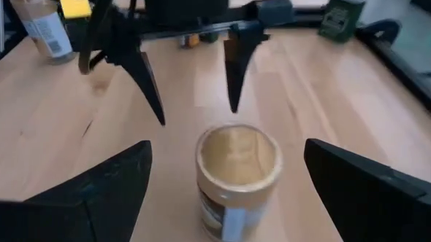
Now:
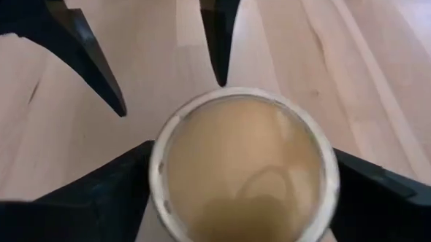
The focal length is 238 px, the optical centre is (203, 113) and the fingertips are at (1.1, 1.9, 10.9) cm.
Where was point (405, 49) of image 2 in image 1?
[352, 122]
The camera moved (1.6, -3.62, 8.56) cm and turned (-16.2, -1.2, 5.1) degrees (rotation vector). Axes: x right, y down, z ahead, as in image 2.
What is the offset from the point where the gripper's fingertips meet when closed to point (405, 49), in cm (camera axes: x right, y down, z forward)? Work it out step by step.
Match in image 1: (352, 122)
Lens distortion: small
Corrected for the turn = (352, 122) rotated by (16.2, 1.2, -5.1) degrees = (362, 39)
Shift in x = 362 − 405 = -43 px
Pixels from centre = 362 − 203 = 159 px
Depth = (focal length × move right − pixels from centre × move ahead) / shift = (238 × 1.6 − 159 × 8.56) / (-43) = (380.8 − 1361.04) / (-43) = -980.24 / (-43) = 22.8 cm
Right of the camera ≈ 19.7 cm
Down from the camera ≈ -6.1 cm
Offset = (right, down, depth) − fingertips = (19.7, -6.1, 22.8) − (1.1, 1.9, 10.9) = (18.6, -8.0, 11.9) cm
Between the fingers? no
